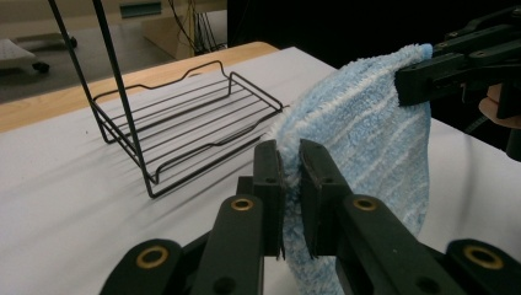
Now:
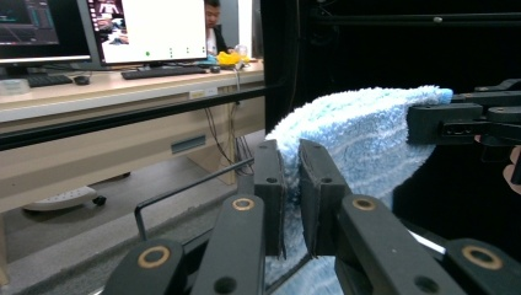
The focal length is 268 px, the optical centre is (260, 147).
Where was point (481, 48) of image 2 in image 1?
out of view
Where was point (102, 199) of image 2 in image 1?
[44, 66]
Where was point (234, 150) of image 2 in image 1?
[194, 28]
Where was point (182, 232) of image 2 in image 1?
hidden
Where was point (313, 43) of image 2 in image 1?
out of view
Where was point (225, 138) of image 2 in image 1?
[184, 11]
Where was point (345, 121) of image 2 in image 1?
moved
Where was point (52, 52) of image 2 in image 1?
out of view
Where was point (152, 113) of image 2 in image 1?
out of view
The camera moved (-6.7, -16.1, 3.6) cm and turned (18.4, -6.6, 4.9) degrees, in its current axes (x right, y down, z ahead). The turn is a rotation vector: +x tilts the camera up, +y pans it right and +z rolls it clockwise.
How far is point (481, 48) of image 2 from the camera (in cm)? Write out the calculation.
Match in image 1: out of view, so can't triangulate
Estimated depth ≈ 91.9 cm
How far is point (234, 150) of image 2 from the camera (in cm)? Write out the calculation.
Match in image 1: (194, 28)
Lens distortion: small
Corrected for the turn = (194, 28) rotated by (-18.4, 6.6, -4.9) degrees = (225, 126)
Shift in y = 126 - 150 = -24 px
Pixels from centre = 126 - 147 = -21 px
Depth = (focal length · move down - pixels from centre · move ahead) / shift = (268 · (-16.1) - (-21) · 3.6) / (-24) = (-4314.8 - (-75.6)) / (-24) = -4239.2 / (-24) = 176.6 cm
